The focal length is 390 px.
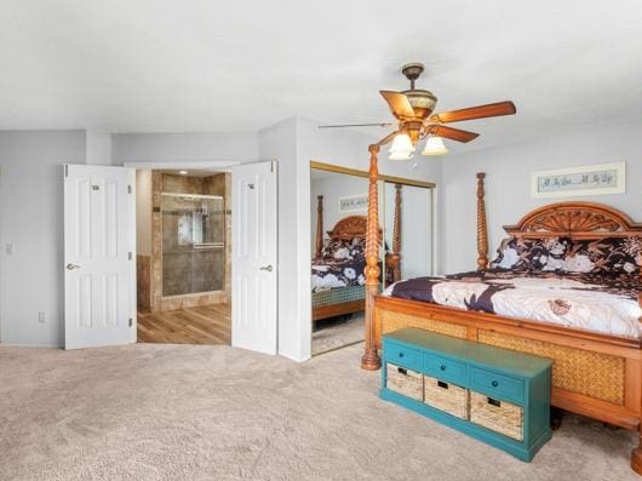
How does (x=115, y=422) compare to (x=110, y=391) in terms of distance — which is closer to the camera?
(x=115, y=422)

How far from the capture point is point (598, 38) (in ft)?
7.40

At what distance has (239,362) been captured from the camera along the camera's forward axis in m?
3.75

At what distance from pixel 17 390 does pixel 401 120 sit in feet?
11.8

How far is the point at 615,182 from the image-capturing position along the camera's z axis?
4.07 metres

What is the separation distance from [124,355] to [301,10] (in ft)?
12.0

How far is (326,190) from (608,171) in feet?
10.1

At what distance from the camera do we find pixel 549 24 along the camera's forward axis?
6.94 feet

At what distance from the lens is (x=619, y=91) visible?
311cm

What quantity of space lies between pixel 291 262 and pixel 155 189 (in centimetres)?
335

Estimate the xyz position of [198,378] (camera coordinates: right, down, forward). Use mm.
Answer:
(-1052, 1182, 3353)

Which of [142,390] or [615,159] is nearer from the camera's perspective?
[142,390]

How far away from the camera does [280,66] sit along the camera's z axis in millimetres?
2689

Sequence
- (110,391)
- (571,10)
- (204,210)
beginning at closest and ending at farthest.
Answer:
(571,10), (110,391), (204,210)

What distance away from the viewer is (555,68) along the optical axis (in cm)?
270

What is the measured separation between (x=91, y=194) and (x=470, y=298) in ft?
13.2

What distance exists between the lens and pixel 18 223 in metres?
4.34

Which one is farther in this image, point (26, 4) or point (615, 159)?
point (615, 159)

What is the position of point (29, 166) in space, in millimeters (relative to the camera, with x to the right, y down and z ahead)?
(-3244, -827, 4351)

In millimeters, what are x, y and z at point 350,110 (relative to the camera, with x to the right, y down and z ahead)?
(279, -1214, 3571)

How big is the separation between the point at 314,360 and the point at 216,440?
154 centimetres

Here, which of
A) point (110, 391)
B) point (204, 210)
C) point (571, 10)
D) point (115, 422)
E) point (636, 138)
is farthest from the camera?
point (204, 210)

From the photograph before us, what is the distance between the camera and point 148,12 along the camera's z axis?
2.04 m
